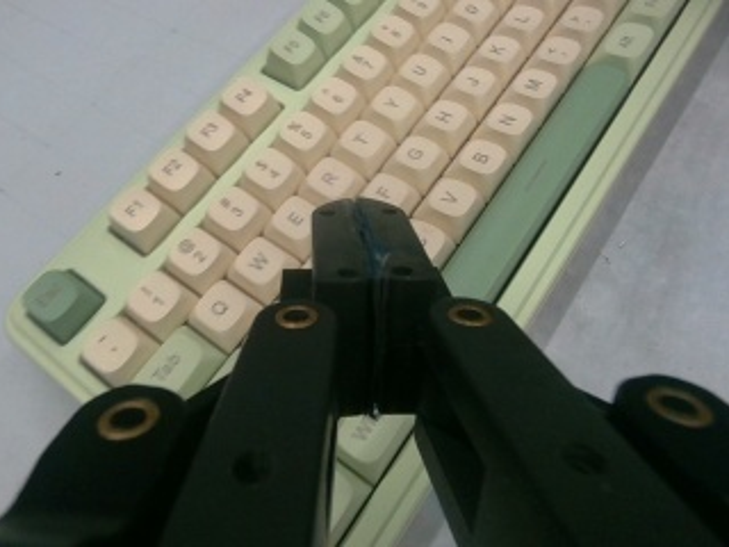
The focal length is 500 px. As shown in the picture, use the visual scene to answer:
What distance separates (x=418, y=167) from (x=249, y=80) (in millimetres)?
71

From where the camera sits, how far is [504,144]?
0.563 feet

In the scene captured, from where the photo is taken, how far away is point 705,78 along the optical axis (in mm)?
212

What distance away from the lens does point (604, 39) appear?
0.189 m

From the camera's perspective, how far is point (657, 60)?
19.0 centimetres

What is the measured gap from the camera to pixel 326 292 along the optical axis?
3.31 inches

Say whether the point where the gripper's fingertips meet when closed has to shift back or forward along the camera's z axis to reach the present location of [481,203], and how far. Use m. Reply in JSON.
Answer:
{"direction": "forward", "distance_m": 0.056}

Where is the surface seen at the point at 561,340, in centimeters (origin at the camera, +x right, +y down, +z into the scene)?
(6.5, 2.2, 16.8)

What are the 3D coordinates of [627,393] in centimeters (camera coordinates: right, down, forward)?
(3.4, 1.6, 6.7)

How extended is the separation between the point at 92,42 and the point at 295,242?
0.199 m

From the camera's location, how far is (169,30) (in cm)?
25.7

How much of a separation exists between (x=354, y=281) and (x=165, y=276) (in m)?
0.089

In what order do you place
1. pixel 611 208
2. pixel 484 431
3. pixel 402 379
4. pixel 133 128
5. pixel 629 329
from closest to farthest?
pixel 484 431 < pixel 402 379 < pixel 629 329 < pixel 611 208 < pixel 133 128

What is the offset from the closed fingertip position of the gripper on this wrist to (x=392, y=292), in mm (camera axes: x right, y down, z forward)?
(8, 8, -23)

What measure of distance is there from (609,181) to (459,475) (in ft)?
0.435

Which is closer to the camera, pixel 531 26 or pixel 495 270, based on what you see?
pixel 495 270

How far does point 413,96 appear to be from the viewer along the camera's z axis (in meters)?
0.180

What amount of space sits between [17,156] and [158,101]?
7.3 cm

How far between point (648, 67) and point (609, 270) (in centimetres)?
7.9

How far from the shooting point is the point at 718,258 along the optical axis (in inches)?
6.96

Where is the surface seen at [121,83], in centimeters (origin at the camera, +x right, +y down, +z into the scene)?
(-12.3, -9.7, 24.2)

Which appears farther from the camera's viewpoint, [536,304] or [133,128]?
[133,128]

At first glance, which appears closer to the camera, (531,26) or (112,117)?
(531,26)

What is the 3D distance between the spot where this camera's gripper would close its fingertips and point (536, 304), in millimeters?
74

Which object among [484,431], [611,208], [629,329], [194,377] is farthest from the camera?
[611,208]

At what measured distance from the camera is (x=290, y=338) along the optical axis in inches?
2.86

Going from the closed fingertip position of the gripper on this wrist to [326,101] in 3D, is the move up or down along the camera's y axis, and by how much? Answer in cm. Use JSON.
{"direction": "up", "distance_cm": 5.7}
